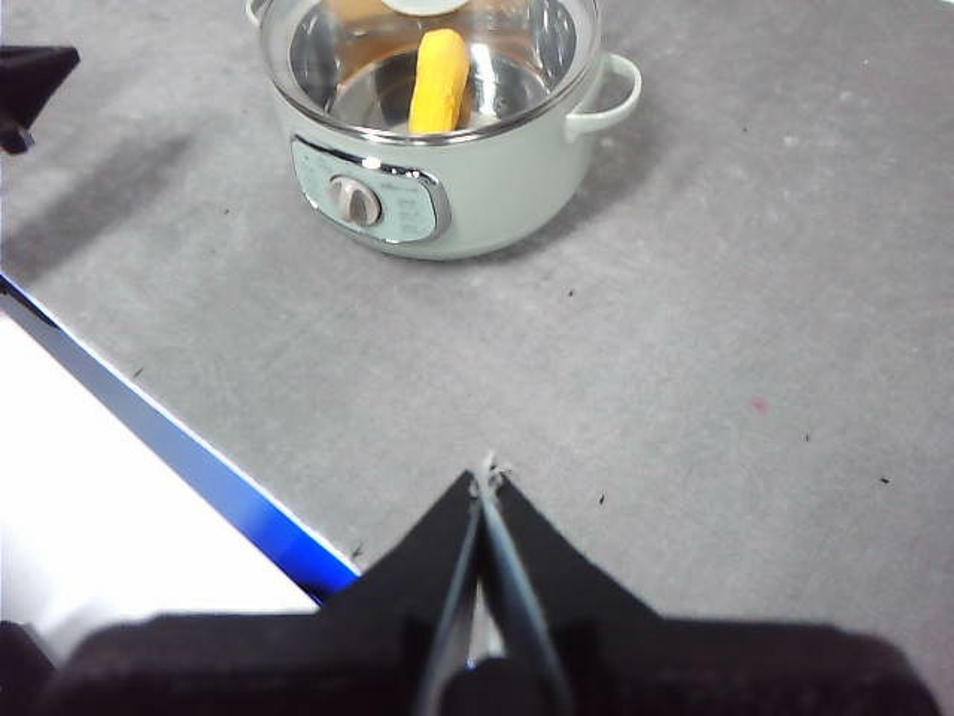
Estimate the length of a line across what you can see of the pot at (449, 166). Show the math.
Physical size ≈ 22.5 cm
Edges: (285, 130), (602, 130)
Apparent size = 602 - 285 = 317 px
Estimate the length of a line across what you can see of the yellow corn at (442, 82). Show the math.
Physical size ≈ 4.2 cm
Edges: (417, 79), (467, 86)
Apparent size = √((467 - 417)² + (86 - 79)²) = 50 px
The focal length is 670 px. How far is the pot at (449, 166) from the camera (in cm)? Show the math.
Depth = focal length · physical size / apparent size = 670 · 22.5 / 317 = 47.6 cm
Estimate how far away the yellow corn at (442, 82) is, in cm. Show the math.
Depth = focal length · physical size / apparent size = 670 · 4.2 / 50 = 56.3 cm
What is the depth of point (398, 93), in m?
0.59
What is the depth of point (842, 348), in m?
0.49
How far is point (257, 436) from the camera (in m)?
0.47
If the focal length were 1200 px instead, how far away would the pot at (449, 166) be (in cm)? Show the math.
Depth = focal length · physical size / apparent size = 1200 · 22.5 / 317 = 85.2 cm
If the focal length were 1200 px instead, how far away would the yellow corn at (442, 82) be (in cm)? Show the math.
Depth = focal length · physical size / apparent size = 1200 · 4.2 / 50 = 100.8 cm
